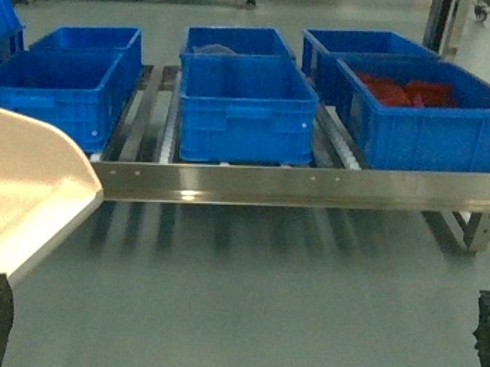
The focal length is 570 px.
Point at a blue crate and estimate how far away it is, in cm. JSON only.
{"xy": [266, 120], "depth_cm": 130.1}
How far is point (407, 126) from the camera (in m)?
1.277
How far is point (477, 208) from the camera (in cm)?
131.6
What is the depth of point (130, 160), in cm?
132.6
